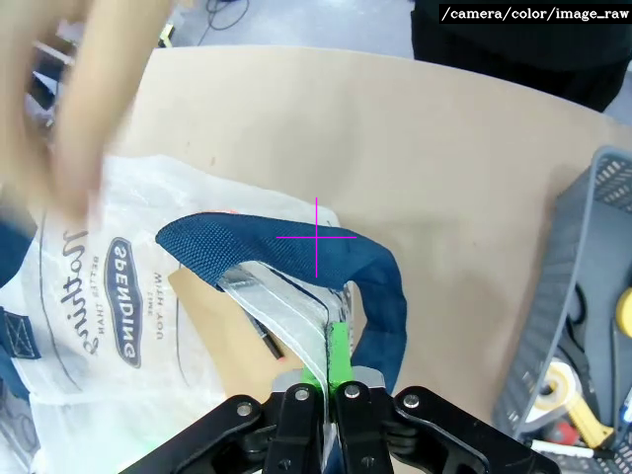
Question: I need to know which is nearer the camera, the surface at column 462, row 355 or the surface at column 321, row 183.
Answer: the surface at column 462, row 355

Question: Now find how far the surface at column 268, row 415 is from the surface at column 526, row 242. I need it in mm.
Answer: approximately 308 millimeters

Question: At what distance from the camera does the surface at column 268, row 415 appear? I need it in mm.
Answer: approximately 93 millimeters

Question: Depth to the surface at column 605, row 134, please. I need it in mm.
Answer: approximately 275 millimeters

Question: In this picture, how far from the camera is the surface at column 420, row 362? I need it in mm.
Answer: approximately 328 millimeters

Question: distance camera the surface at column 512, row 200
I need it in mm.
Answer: approximately 318 millimeters

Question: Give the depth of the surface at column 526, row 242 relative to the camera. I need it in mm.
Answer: approximately 309 millimeters

